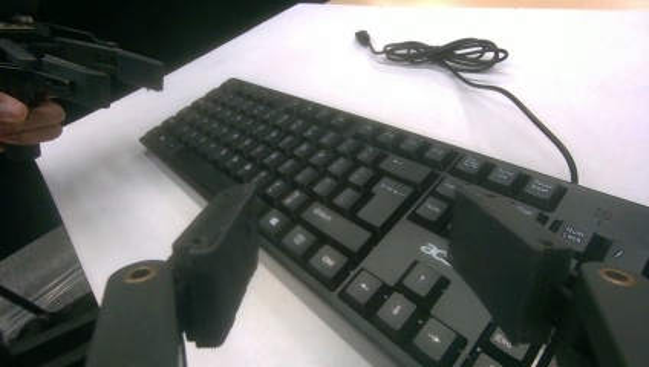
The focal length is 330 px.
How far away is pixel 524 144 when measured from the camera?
0.224m

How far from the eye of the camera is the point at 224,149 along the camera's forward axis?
27.6 cm

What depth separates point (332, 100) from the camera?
33.3cm

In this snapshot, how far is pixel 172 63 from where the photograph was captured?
57.8 centimetres

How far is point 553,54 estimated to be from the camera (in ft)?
0.965

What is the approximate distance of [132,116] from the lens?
16.67 inches

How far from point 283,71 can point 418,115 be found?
0.676ft

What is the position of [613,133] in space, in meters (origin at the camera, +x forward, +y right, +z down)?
(0.210, 0.184, -0.032)

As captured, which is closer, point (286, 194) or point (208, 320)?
point (208, 320)

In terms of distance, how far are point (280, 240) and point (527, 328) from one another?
140 millimetres

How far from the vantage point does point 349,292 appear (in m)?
0.157

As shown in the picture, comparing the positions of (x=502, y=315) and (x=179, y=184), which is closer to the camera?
(x=502, y=315)

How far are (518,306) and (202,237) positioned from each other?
0.066 metres

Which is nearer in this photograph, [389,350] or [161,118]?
[389,350]

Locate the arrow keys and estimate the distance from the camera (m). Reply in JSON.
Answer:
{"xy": [397, 311], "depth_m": 0.144}

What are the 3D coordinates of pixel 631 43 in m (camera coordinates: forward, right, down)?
(0.276, 0.255, -0.116)

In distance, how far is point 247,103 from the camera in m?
0.328

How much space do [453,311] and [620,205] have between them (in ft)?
0.309
